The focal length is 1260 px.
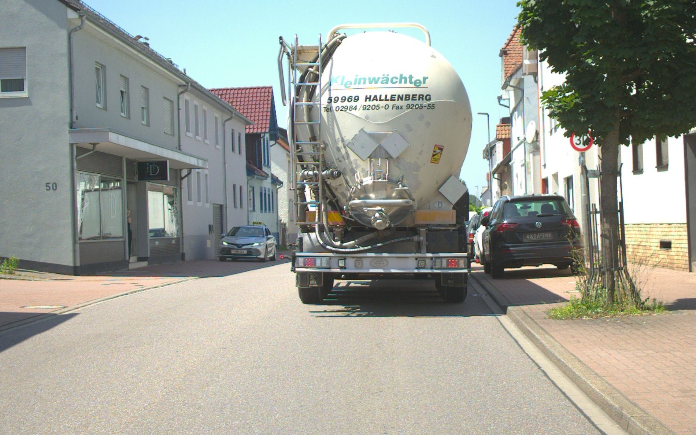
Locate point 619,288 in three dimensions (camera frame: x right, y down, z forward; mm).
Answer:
(3173, 823, 14691)

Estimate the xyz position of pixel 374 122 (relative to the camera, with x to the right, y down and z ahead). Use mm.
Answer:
(336, -1206, 16066)

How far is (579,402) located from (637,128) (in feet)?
21.6

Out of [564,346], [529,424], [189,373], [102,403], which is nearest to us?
[529,424]

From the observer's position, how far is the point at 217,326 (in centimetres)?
1561

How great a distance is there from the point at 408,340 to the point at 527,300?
5.45 metres

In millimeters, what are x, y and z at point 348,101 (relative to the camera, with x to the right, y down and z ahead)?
(12, -1480, 16124)

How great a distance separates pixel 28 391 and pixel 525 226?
1492 cm

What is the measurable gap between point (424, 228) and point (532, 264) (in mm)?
8220

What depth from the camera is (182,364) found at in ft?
38.0

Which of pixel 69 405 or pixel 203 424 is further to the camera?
pixel 69 405

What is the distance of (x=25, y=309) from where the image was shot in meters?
20.0

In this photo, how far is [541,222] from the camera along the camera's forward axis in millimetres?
24076

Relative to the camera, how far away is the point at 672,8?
1358cm

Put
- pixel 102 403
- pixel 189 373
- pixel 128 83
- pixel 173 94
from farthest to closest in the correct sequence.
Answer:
pixel 173 94
pixel 128 83
pixel 189 373
pixel 102 403

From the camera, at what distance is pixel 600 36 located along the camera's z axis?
46.4ft

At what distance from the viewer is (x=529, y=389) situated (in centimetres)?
993

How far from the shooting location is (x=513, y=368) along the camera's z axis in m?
11.2

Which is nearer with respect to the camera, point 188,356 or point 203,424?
point 203,424

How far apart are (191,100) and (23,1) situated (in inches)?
603

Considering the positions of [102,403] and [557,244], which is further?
[557,244]

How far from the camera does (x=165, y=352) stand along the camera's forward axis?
507 inches

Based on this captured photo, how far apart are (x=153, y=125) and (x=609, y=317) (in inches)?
1109
